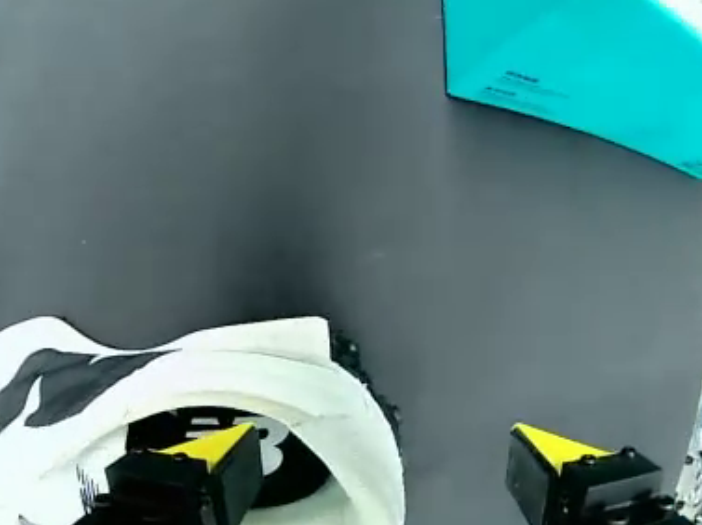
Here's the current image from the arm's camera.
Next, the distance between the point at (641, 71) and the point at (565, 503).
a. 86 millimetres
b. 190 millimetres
b
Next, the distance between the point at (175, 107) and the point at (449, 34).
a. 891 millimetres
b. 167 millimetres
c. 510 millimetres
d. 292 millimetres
b
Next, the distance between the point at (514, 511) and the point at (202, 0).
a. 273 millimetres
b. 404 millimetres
b
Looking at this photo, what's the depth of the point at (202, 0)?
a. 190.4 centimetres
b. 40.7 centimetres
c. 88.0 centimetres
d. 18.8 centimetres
d
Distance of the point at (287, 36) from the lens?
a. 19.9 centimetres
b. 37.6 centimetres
a
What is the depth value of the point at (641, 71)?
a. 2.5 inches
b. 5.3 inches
b
